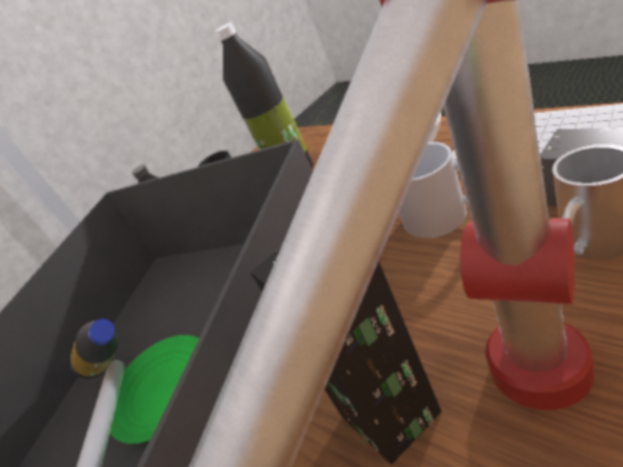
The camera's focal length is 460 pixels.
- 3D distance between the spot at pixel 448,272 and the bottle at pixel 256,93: 45.9 centimeters.
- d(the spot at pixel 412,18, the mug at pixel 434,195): 40.4 centimeters.
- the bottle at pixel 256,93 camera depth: 81.6 centimeters.
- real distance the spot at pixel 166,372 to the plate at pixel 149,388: 3.1 centimeters.
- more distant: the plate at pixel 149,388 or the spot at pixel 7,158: The spot at pixel 7,158.
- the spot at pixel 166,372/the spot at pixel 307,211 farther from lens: The spot at pixel 166,372.
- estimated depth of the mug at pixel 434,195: 61.1 centimeters.
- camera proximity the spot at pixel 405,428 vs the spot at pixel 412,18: The spot at pixel 412,18.
